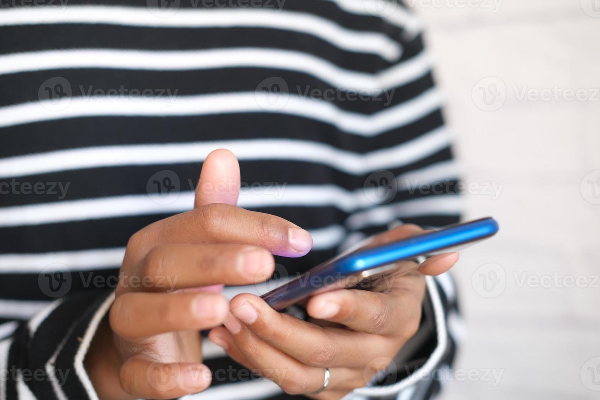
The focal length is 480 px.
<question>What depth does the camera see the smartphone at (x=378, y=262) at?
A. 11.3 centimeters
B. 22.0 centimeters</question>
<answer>B.</answer>
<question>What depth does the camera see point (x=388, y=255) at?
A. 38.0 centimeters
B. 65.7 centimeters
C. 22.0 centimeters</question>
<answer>C.</answer>
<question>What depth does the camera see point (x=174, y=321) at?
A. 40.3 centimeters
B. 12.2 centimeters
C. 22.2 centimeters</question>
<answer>C.</answer>
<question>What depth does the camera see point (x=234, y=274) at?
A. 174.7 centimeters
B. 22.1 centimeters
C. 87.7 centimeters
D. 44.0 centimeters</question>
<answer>B.</answer>
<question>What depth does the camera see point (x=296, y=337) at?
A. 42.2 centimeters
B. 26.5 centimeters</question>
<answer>B.</answer>
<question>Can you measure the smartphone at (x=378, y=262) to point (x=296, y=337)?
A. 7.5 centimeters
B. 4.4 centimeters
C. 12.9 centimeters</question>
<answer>A.</answer>
